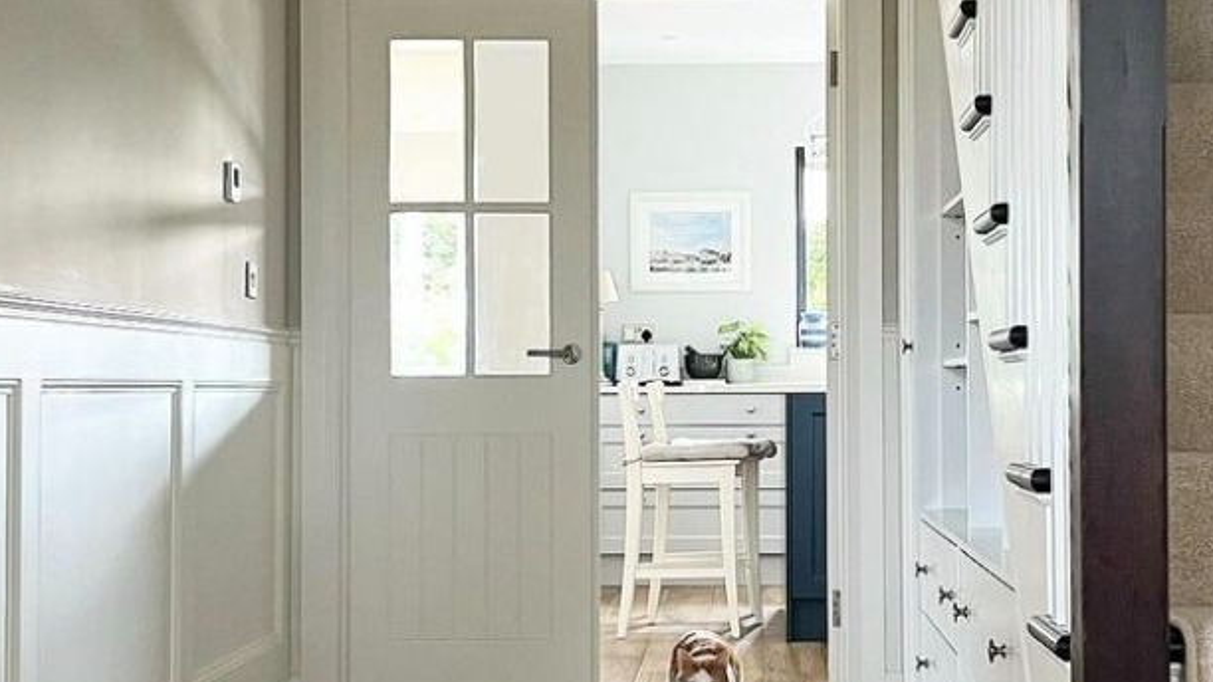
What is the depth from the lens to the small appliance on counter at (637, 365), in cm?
1004.7
